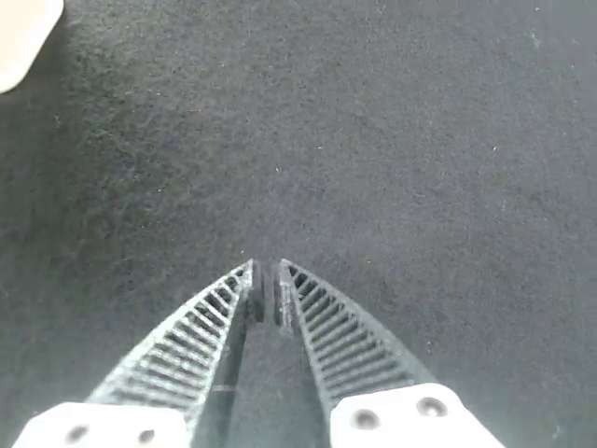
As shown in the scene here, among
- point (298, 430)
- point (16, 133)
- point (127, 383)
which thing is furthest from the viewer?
point (16, 133)

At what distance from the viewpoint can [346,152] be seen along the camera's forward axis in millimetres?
207

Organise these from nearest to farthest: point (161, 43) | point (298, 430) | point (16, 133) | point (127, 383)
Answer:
point (127, 383) < point (298, 430) < point (16, 133) < point (161, 43)

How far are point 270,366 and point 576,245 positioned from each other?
163 mm

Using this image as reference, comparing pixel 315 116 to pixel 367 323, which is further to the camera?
pixel 315 116

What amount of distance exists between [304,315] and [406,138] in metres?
0.14

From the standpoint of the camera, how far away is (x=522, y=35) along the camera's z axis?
10.18 inches

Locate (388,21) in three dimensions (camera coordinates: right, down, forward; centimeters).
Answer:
(5.4, -11.2, 24.3)

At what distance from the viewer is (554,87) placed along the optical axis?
0.25 meters

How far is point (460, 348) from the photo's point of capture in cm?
18.3

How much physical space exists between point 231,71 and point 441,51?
121 millimetres

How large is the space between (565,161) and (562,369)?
0.360 feet

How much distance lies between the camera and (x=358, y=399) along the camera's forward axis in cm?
8.0

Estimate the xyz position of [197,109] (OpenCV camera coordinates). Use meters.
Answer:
(-0.045, -0.051, 0.200)

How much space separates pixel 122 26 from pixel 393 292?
7.12 inches

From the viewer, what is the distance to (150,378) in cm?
9.0

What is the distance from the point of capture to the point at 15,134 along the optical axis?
0.591 ft

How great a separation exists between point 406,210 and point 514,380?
0.282 ft

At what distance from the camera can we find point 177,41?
212 millimetres

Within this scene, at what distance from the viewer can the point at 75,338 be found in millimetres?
158

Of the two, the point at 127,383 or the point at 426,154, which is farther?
the point at 426,154

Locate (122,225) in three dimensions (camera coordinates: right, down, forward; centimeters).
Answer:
(-7.0, 0.3, 17.5)

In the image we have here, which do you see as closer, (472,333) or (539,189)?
(472,333)
